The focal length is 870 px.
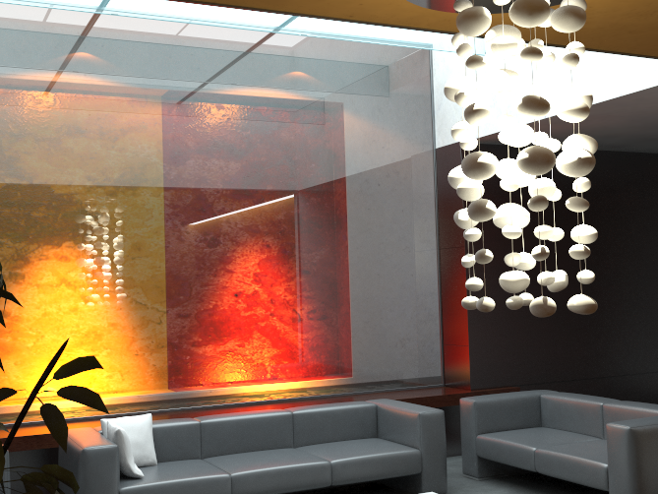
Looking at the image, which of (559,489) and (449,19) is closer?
(449,19)

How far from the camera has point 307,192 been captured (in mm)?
8262

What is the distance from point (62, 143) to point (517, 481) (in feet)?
15.4

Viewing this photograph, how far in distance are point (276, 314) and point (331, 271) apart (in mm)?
696

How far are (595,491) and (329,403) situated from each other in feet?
7.16

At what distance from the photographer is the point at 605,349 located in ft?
29.9

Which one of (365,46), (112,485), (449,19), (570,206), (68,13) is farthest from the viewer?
(365,46)

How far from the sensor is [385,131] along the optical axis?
8.67 m

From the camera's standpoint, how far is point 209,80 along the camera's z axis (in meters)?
7.91

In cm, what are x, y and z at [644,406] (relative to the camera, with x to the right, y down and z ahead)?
(235, 119, 645)

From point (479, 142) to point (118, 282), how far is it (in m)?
3.67

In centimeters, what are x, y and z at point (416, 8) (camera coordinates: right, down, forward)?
(44, -120, 436)

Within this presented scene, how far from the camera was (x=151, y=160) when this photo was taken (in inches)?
301

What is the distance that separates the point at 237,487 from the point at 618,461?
8.34 feet

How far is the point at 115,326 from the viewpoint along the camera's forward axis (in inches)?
292

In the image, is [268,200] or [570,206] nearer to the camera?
[570,206]

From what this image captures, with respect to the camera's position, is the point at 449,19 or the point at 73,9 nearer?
the point at 449,19

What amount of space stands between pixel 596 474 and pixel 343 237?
3.43 meters

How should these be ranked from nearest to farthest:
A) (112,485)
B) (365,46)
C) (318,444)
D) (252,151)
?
1. (112,485)
2. (318,444)
3. (252,151)
4. (365,46)

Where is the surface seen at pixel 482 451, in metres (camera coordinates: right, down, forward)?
(1.25, 1.66, 7.08)

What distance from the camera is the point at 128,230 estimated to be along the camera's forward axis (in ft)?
24.7

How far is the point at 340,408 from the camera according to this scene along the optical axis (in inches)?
279

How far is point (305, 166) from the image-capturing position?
8.27m
